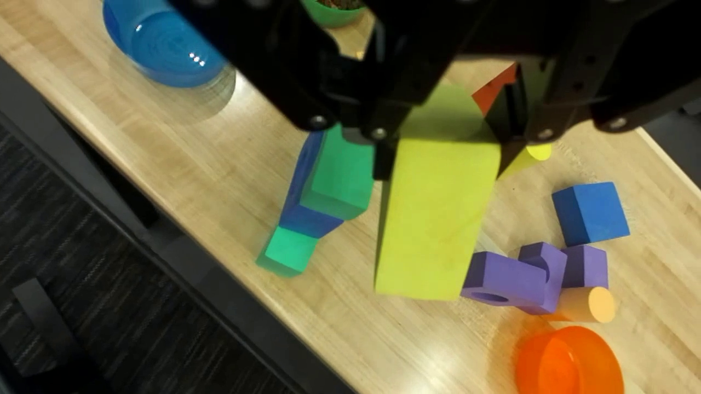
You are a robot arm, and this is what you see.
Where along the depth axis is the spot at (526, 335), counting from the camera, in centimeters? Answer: About 40.8 cm
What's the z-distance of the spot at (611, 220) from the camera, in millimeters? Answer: About 432 mm
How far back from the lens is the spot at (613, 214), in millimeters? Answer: About 434 mm
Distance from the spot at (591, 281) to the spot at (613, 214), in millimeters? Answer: About 86 mm
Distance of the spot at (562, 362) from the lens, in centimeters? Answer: About 40.0 cm
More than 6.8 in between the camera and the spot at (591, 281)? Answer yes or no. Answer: Yes
